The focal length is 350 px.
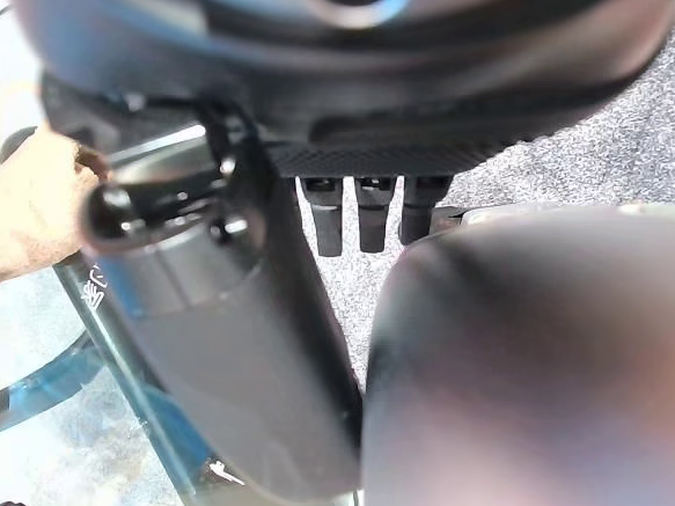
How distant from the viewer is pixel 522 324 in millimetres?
78

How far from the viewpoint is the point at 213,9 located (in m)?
0.044

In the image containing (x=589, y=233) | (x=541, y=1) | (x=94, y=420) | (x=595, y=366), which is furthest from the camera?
(x=94, y=420)

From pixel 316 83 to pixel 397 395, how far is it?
6.7 centimetres

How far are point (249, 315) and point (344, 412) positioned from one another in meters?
0.042

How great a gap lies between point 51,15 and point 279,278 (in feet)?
0.156

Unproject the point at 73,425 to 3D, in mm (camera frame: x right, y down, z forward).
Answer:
(-445, 291, 573)

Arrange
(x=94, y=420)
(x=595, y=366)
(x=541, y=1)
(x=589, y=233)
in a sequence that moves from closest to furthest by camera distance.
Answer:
(x=541, y=1) → (x=595, y=366) → (x=589, y=233) → (x=94, y=420)

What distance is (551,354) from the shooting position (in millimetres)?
70

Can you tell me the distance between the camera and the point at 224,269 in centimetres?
5.9

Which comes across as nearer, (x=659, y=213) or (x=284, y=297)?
(x=284, y=297)

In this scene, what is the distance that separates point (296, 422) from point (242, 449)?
1.6 cm

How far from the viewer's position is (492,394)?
6.7cm

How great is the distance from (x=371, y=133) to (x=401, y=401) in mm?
58

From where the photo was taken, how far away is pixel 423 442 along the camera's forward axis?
6.7 cm

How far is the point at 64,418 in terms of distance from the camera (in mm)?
575

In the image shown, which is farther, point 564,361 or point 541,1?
point 564,361

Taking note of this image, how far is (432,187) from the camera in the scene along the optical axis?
4.24 inches

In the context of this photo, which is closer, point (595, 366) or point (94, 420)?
point (595, 366)

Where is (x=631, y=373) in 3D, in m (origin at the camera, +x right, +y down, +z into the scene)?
(0.052, 0.021, 0.060)

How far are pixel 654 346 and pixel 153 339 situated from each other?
0.095 metres

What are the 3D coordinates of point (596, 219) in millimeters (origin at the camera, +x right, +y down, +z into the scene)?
(71, -9, 95)

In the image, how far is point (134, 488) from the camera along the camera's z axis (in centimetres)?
56.3
